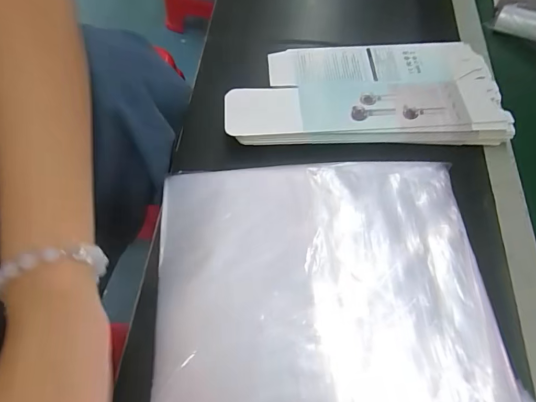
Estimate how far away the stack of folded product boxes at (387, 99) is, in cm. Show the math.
Opposite edges: (224, 95), (501, 95)
True span: about 27.8 cm
Span in pixels = 501 - 224 = 277 px
Focal length: about 350 px
Depth = focal length * true span / span in pixels = 350 * 27.8 / 277 = 35.1 cm
